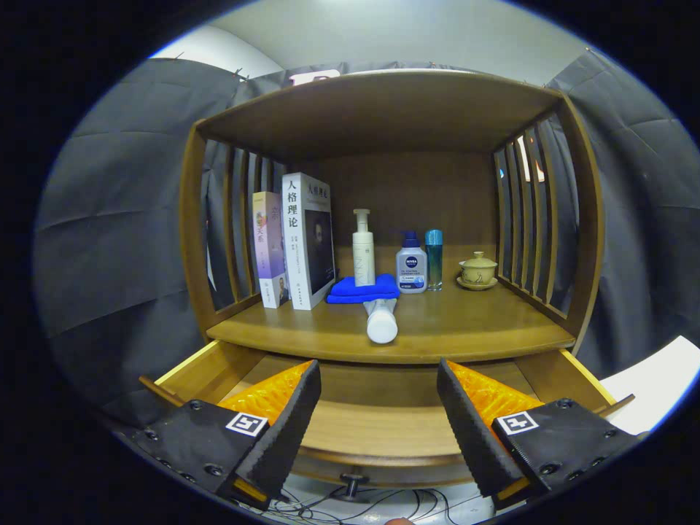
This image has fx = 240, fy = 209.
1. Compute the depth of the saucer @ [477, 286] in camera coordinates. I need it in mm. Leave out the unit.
423
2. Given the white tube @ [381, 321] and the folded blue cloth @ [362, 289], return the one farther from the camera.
folded blue cloth
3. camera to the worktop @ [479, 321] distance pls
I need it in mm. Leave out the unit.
298
